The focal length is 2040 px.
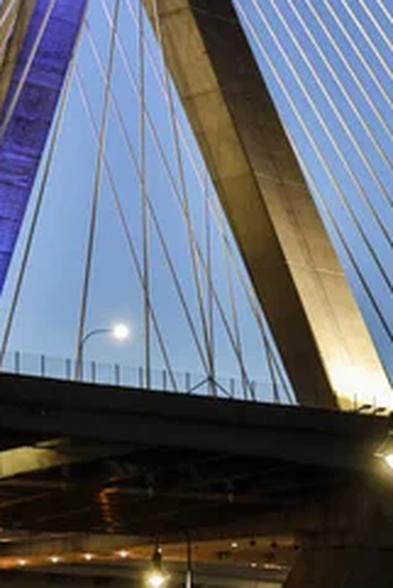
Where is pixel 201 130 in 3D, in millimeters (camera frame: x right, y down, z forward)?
(121, -3959, 49256)

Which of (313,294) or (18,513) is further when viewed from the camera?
(18,513)

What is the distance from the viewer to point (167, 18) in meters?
49.7

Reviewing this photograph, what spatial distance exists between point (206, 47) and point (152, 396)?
8492 millimetres

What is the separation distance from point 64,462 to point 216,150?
27.6ft

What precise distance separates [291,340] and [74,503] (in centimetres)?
1335

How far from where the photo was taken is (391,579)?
180ft

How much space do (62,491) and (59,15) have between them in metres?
13.0

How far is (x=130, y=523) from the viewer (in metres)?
66.5

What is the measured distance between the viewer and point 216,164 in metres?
49.1

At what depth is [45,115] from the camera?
5339 cm

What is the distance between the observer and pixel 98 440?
47278 millimetres

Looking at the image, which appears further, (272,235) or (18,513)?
(18,513)

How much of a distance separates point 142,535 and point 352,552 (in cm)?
1781

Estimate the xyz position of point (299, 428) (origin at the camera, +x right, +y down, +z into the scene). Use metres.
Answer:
(2.42, 3.18, 48.70)

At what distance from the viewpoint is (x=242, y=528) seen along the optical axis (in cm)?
6293

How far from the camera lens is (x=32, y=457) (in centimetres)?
5047

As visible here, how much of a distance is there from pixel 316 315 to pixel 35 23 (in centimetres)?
1158

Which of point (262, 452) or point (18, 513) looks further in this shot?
point (18, 513)

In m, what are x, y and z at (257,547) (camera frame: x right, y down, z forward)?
(2.05, 8.56, 69.42)

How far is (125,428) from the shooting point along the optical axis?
1851 inches
